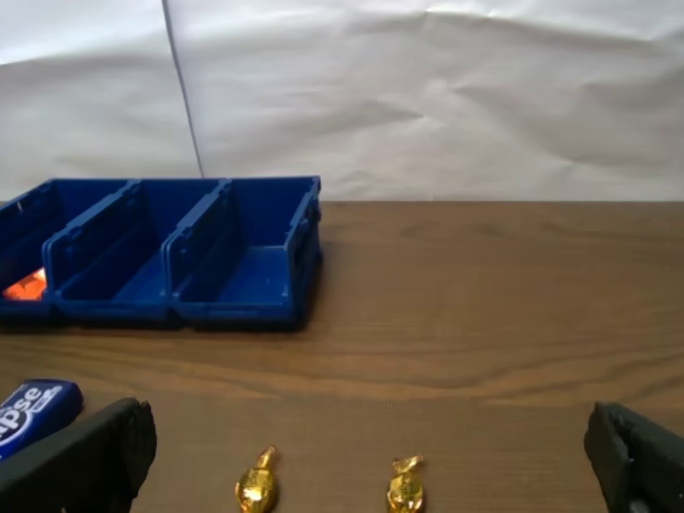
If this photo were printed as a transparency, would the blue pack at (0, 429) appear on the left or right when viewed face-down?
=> Right
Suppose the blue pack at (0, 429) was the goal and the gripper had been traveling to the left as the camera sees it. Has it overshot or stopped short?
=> Stopped short
